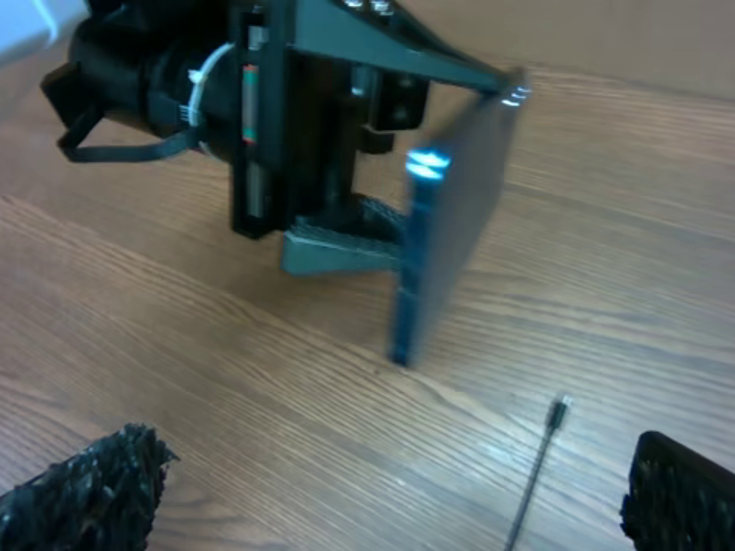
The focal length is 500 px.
<question>How much more remote from the camera is point (591, 397) than point (333, 43)?</question>
<answer>203 mm</answer>
<question>How much more remote from the camera is point (31, 357) than point (732, 467)?</question>
<answer>188 mm</answer>
<question>Could you estimate how far point (382, 311) is from the camera?</question>
<answer>458 mm</answer>
<question>Next, the distance between point (382, 311) and point (555, 103).</question>
<answer>291 mm</answer>
<question>Along the viewing direction, how far away is point (555, 103)?</question>
<answer>514 mm</answer>
<question>Point (676, 172) is how far from the camera?</question>
<answer>448 mm</answer>
